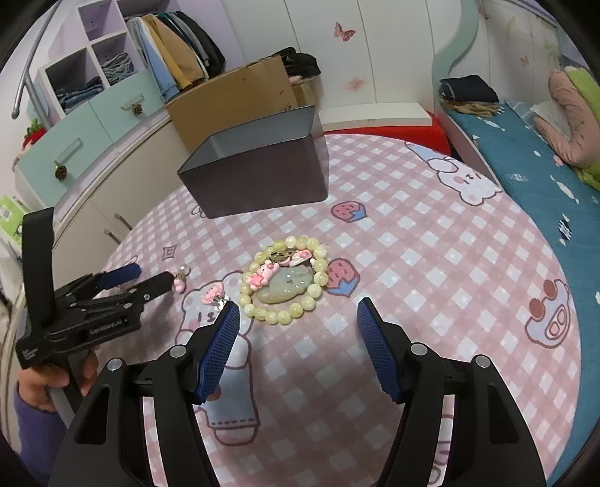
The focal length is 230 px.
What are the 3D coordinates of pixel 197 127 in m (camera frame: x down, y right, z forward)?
(-0.504, -0.409, 0.804)

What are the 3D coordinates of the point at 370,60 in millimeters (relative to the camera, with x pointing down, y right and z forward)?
(-1106, 438, 967)

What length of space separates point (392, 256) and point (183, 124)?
99.4cm

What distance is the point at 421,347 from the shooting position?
0.07 meters

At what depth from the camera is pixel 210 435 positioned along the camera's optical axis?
0.11m

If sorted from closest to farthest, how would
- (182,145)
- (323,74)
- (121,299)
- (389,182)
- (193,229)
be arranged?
(121,299) < (389,182) < (193,229) < (182,145) < (323,74)

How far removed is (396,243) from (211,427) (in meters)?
0.19

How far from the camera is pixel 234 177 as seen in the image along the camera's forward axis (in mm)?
207

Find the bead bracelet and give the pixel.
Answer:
(285, 279)

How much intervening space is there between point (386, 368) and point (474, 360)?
3.6 cm

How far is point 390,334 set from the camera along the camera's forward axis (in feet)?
0.28

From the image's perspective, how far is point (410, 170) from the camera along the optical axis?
213mm

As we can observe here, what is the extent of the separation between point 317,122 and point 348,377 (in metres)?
0.23

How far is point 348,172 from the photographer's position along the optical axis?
0.24 m

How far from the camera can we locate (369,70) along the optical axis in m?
1.02

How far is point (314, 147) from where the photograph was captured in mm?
180

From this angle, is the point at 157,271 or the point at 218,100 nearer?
the point at 157,271

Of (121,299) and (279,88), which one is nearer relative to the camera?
(121,299)
